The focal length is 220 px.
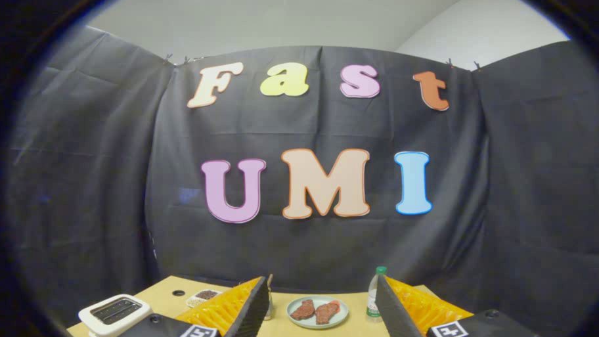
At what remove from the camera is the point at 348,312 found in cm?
54.6

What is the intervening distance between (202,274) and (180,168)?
56.9 centimetres

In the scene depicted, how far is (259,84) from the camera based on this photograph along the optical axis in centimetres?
91.4

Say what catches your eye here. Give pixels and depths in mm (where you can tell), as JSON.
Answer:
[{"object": "clear bottle", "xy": [372, 307]}, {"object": "white toaster", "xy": [113, 314]}, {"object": "pale green plate", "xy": [297, 317], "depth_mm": 505}]

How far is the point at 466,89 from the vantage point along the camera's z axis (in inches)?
32.32

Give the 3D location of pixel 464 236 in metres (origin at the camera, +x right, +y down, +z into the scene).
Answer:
(0.740, 0.325, 0.713)

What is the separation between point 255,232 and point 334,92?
75.0 cm

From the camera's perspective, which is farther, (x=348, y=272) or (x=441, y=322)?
(x=348, y=272)

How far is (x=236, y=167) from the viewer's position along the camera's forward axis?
873 mm

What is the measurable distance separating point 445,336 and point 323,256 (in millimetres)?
826

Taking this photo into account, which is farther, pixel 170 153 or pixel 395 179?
pixel 170 153

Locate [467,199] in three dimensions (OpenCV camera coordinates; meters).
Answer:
(0.756, 0.132, 0.747)

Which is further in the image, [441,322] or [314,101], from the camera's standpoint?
[314,101]

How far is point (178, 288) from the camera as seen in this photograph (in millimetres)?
638

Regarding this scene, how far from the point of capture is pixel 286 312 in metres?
0.523

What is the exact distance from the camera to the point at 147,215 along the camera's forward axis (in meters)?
0.865

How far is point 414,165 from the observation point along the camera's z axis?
2.623 ft

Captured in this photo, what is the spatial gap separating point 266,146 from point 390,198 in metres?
0.555
